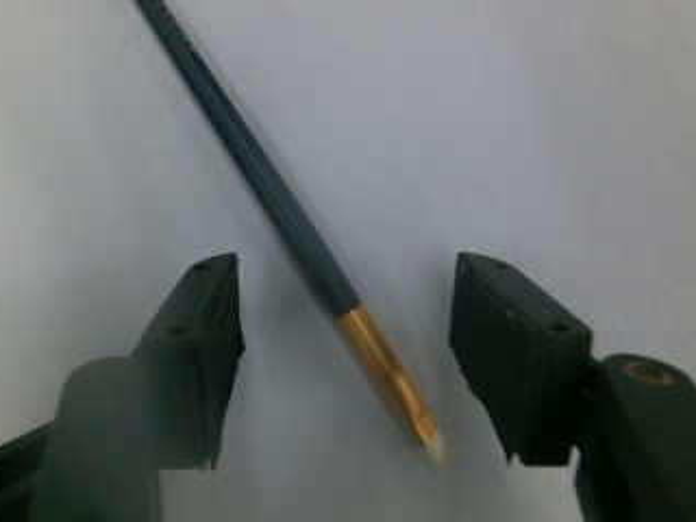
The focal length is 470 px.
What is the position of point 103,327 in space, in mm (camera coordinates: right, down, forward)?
(-62, 17, 114)

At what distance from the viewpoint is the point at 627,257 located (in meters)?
0.121

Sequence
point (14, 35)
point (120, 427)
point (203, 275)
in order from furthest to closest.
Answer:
point (14, 35), point (203, 275), point (120, 427)

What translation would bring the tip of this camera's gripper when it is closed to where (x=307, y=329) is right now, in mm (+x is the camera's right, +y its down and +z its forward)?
(-9, 8, 4)

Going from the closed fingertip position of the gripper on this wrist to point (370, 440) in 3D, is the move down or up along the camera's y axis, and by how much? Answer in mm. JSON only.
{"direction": "down", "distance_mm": 36}

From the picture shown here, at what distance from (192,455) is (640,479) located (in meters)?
0.058

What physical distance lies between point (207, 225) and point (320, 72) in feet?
0.153

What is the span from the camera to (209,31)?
0.373 ft

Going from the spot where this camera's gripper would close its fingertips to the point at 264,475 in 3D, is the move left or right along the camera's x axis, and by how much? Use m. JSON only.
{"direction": "left", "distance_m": 0.020}

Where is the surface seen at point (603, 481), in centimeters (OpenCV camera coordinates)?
(3.4, 2.9, 6.6)

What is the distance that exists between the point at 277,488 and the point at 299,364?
0.105ft

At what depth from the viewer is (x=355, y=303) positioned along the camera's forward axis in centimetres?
11.2

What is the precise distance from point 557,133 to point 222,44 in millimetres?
84

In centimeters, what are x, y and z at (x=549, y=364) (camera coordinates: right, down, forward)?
(2.8, 1.5, 7.0)

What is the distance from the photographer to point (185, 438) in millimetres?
69

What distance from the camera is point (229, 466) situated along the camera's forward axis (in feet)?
0.381

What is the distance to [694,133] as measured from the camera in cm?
12.0

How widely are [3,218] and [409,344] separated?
0.107 metres

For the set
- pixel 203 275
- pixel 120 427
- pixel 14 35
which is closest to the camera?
pixel 120 427

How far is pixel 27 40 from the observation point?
11.1 cm

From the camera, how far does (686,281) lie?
121mm

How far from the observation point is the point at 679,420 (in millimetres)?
59

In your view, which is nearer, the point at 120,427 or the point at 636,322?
the point at 120,427

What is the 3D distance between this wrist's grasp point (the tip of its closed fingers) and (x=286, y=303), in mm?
15

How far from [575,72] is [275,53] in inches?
2.86

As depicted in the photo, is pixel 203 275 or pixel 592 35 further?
pixel 592 35

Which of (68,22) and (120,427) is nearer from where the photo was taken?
(120,427)
